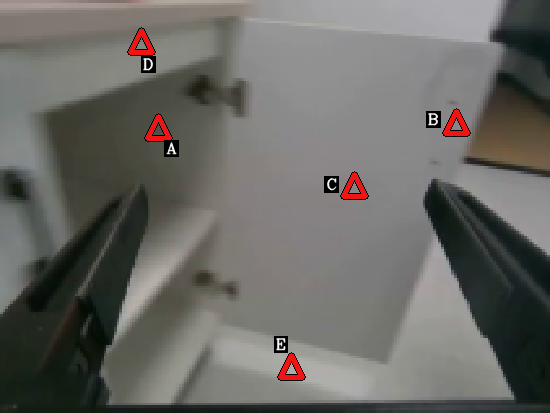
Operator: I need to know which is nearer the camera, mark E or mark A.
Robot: mark A
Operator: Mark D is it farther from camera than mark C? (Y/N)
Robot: N
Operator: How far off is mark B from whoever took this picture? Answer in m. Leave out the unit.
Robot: 0.584
